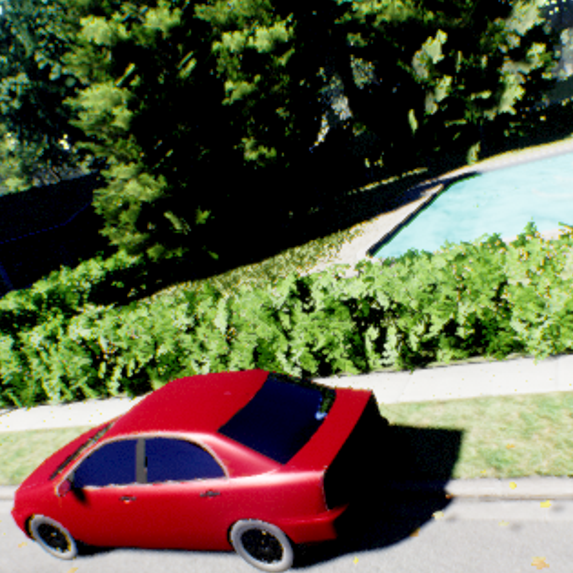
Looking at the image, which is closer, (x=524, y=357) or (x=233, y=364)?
(x=524, y=357)

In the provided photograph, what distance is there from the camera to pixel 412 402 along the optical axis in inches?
321

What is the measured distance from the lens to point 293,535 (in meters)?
5.37

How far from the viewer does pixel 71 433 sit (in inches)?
441

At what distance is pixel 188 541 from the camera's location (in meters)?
6.09

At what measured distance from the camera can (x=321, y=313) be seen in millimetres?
9711

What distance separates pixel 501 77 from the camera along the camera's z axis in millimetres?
35901

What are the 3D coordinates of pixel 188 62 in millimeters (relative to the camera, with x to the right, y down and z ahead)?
(-4084, -9509, 27404)

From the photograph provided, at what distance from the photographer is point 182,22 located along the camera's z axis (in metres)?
26.8

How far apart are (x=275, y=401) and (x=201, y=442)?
2.96 feet

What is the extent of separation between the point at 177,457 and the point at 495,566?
3.26 m

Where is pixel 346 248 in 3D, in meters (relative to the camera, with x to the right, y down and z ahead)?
(2.38, -1.31, 22.24)

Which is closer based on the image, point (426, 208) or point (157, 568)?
point (157, 568)

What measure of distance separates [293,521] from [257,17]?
113 feet

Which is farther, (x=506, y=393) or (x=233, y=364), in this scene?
(x=233, y=364)

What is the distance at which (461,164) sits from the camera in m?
40.7

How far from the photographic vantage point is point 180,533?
6047mm

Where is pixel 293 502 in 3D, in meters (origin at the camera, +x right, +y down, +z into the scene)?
(0.08, 2.05, 5.27)

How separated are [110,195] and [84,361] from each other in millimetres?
13203

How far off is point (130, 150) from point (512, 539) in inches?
845

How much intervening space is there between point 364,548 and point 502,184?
3247 cm

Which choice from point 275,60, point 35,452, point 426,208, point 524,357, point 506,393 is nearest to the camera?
point 506,393

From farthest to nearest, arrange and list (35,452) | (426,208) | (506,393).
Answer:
(426,208), (35,452), (506,393)
